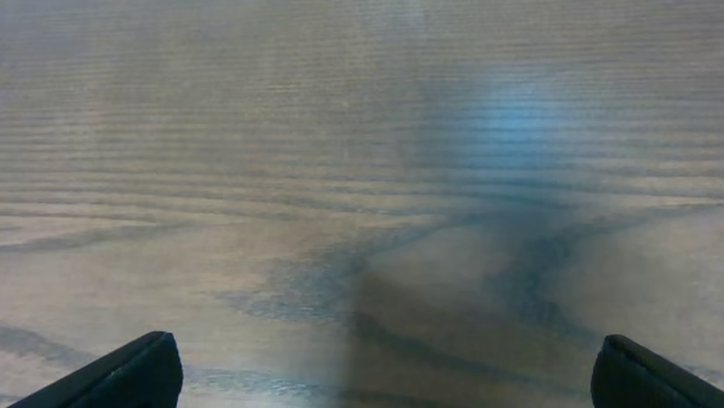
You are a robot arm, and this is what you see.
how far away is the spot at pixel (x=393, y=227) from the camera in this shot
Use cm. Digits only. 21.0
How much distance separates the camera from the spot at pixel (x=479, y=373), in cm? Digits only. 18.0
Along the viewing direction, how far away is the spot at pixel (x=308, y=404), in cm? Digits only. 18.6
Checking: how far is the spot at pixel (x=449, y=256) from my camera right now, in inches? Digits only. 7.9
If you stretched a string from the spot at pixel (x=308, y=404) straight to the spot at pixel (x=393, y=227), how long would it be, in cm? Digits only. 8.3
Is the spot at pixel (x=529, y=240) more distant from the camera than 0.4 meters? Nope.
